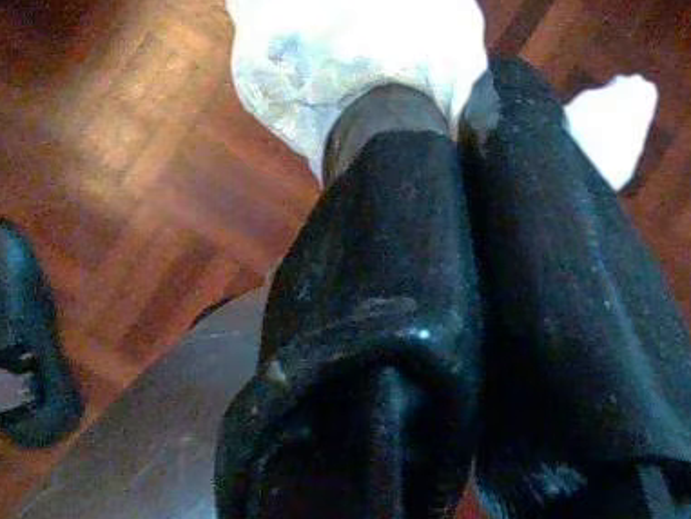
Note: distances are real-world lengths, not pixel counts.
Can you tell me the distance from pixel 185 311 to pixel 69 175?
152mm

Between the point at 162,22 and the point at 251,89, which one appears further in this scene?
the point at 162,22

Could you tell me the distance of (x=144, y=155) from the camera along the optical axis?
64.4 centimetres

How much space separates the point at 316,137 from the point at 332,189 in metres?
0.030

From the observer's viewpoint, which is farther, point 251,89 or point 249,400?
point 251,89

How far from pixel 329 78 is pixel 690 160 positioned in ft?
2.206

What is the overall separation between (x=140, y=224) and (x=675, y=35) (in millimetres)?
517

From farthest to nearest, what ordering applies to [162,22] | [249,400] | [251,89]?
[162,22], [251,89], [249,400]

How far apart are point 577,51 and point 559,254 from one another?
2.126 feet

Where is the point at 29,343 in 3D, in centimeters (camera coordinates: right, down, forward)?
(-26.1, 6.8, 64.6)

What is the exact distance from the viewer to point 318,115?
91 mm

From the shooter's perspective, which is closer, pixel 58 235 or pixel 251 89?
pixel 251 89

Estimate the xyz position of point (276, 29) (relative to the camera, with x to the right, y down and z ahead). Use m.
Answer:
(-0.009, -0.029, 0.091)

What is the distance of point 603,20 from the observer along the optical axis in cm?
63.8

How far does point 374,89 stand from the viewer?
0.082m

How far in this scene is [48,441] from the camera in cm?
67.6

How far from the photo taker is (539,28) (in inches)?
25.14

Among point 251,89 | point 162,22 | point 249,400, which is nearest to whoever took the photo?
point 249,400

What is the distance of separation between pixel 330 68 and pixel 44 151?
612 mm

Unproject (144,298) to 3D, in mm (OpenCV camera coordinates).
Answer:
(-175, 33, 663)

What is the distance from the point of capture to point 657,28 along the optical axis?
2.101 feet

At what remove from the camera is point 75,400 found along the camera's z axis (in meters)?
0.673

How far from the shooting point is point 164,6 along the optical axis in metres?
0.622
